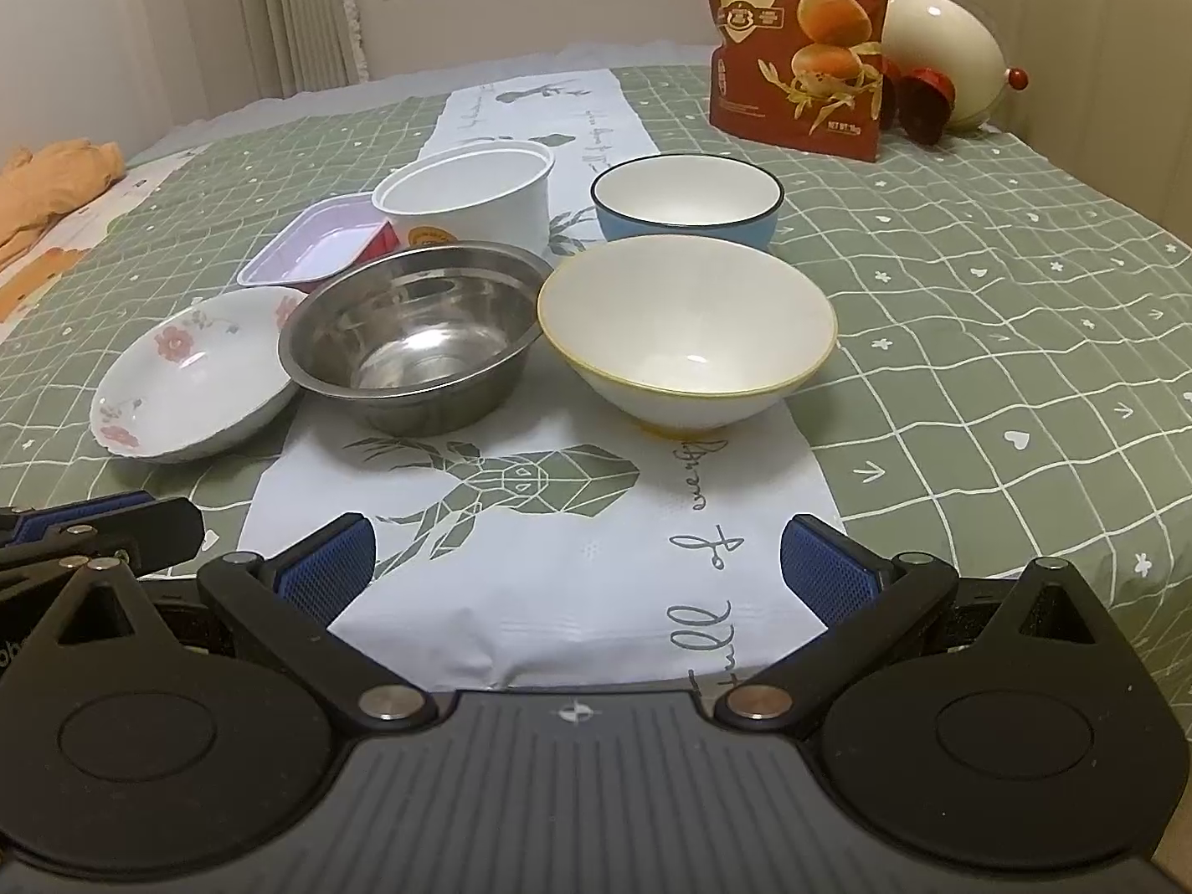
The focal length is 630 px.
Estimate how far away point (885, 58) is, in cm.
67.6
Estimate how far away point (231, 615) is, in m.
0.067
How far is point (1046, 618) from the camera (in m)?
0.066
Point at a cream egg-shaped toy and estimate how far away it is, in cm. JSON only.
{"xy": [945, 58], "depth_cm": 63.2}
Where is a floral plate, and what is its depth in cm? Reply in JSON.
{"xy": [192, 376], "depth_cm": 41.7}
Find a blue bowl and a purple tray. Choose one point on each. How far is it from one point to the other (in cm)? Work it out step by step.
Blue bowl: at (685, 200), depth ≈ 48.9 cm
Purple tray: at (317, 242), depth ≈ 58.0 cm
Offset across the image ≈ 34.9 cm
Depth offset = 58.0 - 48.9 = 9.1 cm
Distance = √(offset across the image² + depth offset²) = √(34.9² + 9.1²) = 36.1 cm
